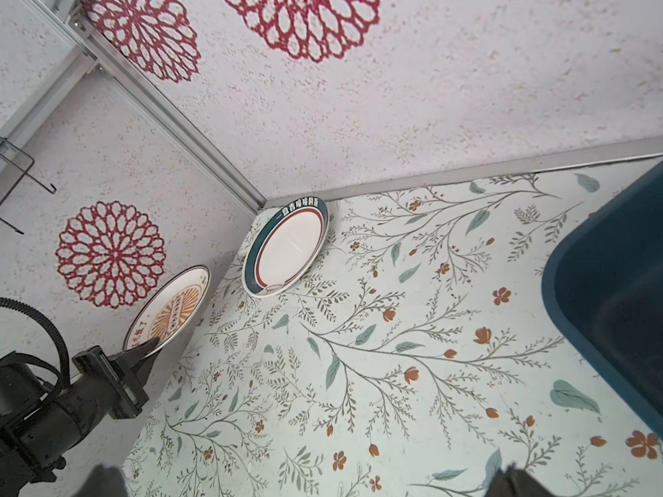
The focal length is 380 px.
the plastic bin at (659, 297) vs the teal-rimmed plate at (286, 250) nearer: the plastic bin
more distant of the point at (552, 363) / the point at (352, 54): the point at (352, 54)
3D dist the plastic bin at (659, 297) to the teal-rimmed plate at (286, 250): 45 centimeters
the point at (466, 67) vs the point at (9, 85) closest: the point at (466, 67)
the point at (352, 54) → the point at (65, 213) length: 49 centimeters
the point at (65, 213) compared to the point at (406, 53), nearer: the point at (406, 53)
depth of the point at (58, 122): 58 centimeters
